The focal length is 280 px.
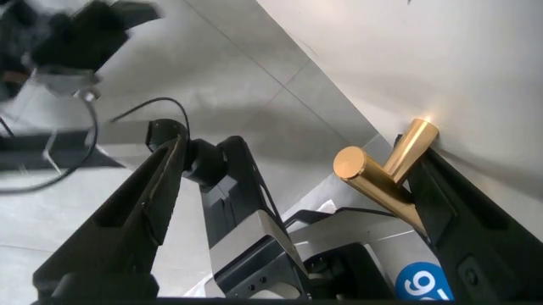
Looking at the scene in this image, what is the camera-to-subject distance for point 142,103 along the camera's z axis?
0.601 metres

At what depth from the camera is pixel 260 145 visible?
0.774 meters

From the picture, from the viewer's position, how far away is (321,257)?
593 mm

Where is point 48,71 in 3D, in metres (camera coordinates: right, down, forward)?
(-0.239, -0.087, 0.300)

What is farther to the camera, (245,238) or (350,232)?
(350,232)

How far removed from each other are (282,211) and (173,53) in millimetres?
675

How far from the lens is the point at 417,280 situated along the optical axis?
0.455 meters

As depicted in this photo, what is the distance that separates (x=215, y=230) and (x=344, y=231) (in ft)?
0.884

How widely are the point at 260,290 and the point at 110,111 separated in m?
0.466

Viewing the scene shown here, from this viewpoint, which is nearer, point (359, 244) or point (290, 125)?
point (359, 244)

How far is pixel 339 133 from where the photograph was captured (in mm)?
832

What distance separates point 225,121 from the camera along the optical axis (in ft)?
2.246

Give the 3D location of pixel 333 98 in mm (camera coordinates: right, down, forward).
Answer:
(171, -140, 733)

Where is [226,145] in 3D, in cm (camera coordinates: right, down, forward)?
(-8.7, -1.3, 57.4)

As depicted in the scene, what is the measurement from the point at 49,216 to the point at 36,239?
4.07 inches

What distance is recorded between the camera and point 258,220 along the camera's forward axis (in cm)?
44.7

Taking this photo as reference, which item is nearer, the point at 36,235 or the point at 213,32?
the point at 213,32

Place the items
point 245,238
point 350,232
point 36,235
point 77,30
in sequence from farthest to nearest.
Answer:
point 36,235
point 350,232
point 245,238
point 77,30

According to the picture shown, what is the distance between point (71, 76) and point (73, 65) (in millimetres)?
13

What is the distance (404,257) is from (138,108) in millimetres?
607

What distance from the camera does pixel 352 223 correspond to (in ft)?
1.906

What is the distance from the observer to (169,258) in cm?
95.0

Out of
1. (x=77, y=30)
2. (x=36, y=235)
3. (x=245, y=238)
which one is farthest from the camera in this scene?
(x=36, y=235)
